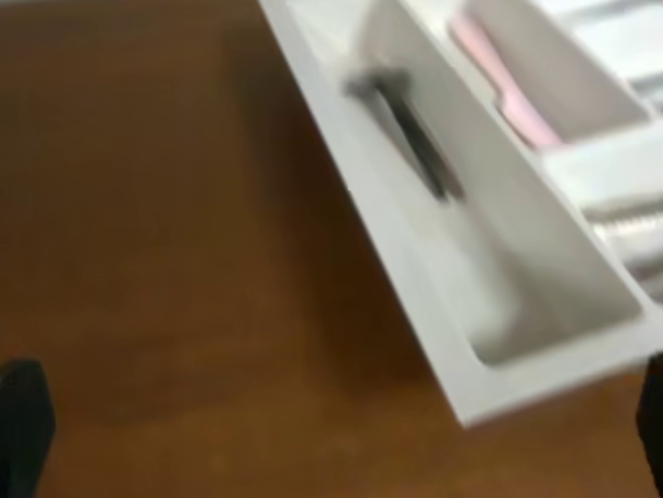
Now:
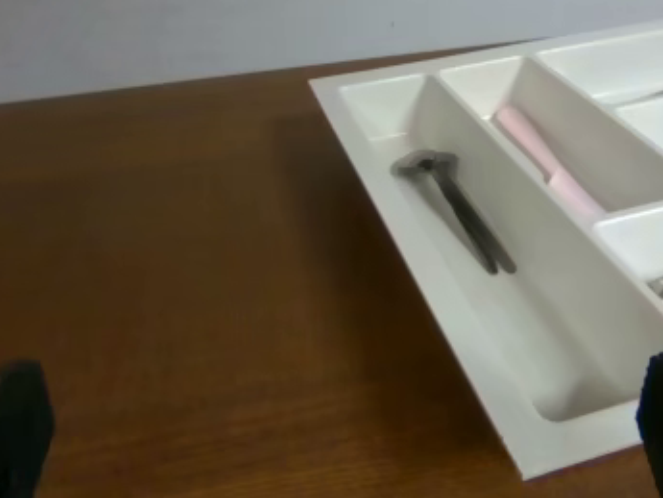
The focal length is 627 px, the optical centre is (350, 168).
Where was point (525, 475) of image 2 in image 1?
[464, 423]
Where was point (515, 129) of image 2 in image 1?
[470, 42]
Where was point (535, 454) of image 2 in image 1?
[472, 401]
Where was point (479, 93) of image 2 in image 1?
[433, 3]
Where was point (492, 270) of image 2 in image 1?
[440, 195]
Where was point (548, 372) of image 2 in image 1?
[491, 304]
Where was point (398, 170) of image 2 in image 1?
[348, 88]
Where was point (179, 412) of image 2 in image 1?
[129, 351]
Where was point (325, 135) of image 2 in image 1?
[273, 47]
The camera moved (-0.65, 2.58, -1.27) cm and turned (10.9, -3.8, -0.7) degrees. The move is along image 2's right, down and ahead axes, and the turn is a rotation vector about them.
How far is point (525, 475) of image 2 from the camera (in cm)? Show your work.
Same point in image 1: (464, 423)
Lens distortion: small
With the camera's turn undone = (464, 423) rotated by (-10.9, 3.8, 0.7) degrees = (518, 583)
Shift in y = 583 - 475 = 108 px
Pixels from centre = 583 - 168 = 415 px
Depth = (focal length × move down - pixels from centre × move ahead) / shift = (627 × 2.58 - 415 × (-1.27)) / 108 = (1617.66 - (-527.05)) / 108 = 2144.71 / 108 = 19.9 cm
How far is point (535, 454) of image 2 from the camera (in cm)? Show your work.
Same point in image 1: (472, 401)
Lens distortion: small
With the camera's turn undone = (472, 401) rotated by (-10.9, 3.8, 0.7) degrees = (526, 556)
Shift in y = 556 - 454 = 102 px
Pixels from centre = 556 - 168 = 388 px
Depth = (focal length × move down - pixels from centre × move ahead) / shift = (627 × 2.58 - 388 × (-1.27)) / 102 = (1617.66 - (-492.76)) / 102 = 2110.42 / 102 = 20.7 cm
